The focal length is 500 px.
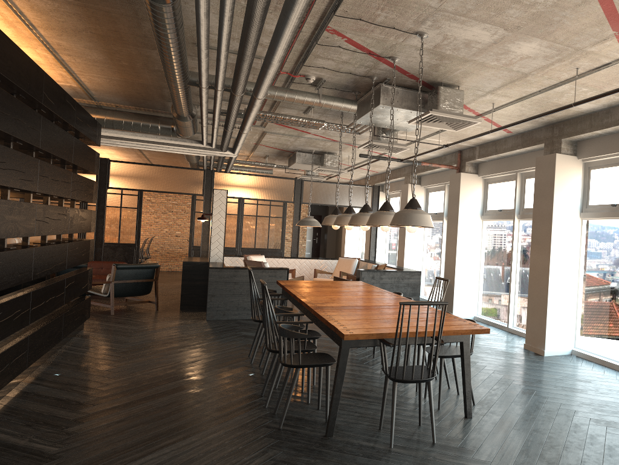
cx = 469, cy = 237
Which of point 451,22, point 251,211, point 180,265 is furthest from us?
point 180,265

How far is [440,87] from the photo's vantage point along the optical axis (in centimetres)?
523

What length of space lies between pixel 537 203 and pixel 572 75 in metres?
2.39

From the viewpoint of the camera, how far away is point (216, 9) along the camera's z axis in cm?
379

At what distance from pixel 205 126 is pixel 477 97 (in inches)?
138

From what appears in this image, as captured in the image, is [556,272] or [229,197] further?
[229,197]

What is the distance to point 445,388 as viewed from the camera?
4.96 metres

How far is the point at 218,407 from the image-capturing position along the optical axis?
162 inches

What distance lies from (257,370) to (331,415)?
77.8 inches

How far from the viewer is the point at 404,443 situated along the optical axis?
3595 millimetres

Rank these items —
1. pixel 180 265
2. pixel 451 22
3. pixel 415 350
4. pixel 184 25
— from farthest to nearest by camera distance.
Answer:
pixel 180 265, pixel 184 25, pixel 451 22, pixel 415 350

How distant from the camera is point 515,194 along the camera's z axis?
27.2ft

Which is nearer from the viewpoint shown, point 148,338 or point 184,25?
point 184,25

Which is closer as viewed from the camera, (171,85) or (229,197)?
(171,85)

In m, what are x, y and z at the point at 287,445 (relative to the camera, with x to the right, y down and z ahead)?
(-1.24, 1.43, 3.46)

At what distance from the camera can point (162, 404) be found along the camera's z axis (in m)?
4.09

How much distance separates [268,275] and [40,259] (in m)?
3.68

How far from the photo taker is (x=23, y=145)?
4.29m

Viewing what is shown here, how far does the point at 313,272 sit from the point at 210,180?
3.11 meters

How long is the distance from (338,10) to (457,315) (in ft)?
20.7

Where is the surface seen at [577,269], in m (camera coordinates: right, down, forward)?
(1.49, 0.43, 6.89)

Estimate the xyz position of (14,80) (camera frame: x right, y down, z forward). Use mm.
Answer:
(-3402, -1175, 3763)

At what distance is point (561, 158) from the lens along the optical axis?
6.66 metres
